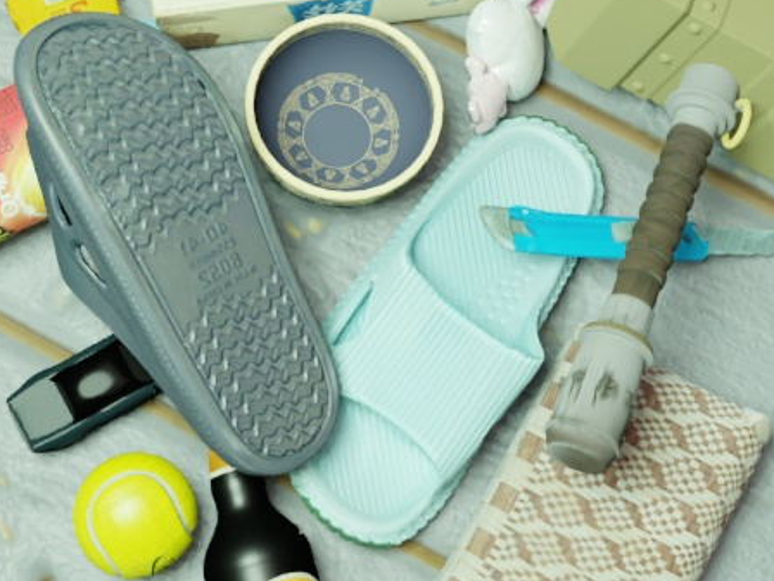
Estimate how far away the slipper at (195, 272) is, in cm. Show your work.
Edge pixels: (76, 15), (260, 474)
Physical size parallel to the image plane: about 26.5 cm
Size in the image = sqrt((260 - 76)^2 + (474 - 15)^2) = 495 px
Focal length: about 1590 px
Depth = focal length * physical size / size in the image = 1590 * 26.5 / 495 = 85.1 cm
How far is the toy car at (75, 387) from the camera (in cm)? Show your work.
Edge pixels: (19, 429), (138, 361)
Physical size parallel to the image plane: about 7.6 cm
Size in the image = sqrt((138 - 19)^2 + (429 - 361)^2) = 137 px
Depth = focal length * physical size / size in the image = 1590 * 7.6 / 137 = 88.2 cm
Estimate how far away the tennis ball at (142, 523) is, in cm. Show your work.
Edge pixels: (135, 452), (135, 579)
Physical size parallel to the image plane: about 6.7 cm
Size in the image = 579 - 452 = 127 px
Depth = focal length * physical size / size in the image = 1590 * 6.7 / 127 = 83.9 cm
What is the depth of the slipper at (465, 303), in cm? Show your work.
Edge pixels: (579, 138), (316, 515)
Physical size parallel to the image plane: about 25.9 cm
Size in the image = sqrt((579 - 316)^2 + (515 - 138)^2) = 460 px
Depth = focal length * physical size / size in the image = 1590 * 25.9 / 460 = 89.5 cm
